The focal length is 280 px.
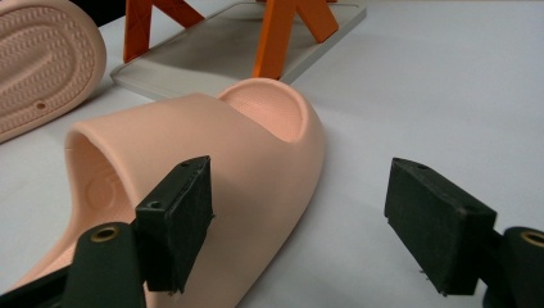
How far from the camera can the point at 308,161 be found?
0.503 ft

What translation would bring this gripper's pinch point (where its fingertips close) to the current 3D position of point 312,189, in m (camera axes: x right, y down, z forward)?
(0.014, 0.013, 0.041)

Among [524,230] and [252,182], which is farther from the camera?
[252,182]

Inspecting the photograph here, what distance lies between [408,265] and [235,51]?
284 mm

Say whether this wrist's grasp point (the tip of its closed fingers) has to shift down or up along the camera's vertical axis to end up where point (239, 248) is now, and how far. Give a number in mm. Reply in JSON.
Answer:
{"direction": "down", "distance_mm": 34}

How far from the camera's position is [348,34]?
1.058 ft

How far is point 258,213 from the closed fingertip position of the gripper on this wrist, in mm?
29

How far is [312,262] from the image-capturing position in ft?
0.46

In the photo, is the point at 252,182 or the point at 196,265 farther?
the point at 252,182

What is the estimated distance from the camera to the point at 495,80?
21.2 centimetres

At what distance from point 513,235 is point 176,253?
0.08 metres

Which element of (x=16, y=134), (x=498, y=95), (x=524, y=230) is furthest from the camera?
(x=16, y=134)

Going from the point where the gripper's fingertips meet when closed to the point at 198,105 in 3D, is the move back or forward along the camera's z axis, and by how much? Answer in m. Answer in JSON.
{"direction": "forward", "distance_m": 0.031}

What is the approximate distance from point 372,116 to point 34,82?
341 millimetres

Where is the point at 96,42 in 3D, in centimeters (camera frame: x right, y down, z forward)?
(-19.7, -12.5, 31.1)

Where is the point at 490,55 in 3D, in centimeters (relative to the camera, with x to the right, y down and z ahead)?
(18.7, -8.4, 23.6)

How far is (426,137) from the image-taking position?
7.27 inches

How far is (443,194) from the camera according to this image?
7.2cm

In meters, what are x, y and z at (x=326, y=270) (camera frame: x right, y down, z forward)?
(0.027, 0.057, 0.137)

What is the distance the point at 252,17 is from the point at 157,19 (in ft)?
0.81

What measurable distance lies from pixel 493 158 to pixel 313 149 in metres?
0.11

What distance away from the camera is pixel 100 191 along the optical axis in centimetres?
15.0

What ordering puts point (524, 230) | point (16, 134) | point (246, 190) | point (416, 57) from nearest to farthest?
point (524, 230) < point (246, 190) < point (416, 57) < point (16, 134)

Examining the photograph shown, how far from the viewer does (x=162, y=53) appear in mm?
375

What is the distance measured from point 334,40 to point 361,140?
0.523 ft

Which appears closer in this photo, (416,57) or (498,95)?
(498,95)

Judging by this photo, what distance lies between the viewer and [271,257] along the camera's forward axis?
13.5cm
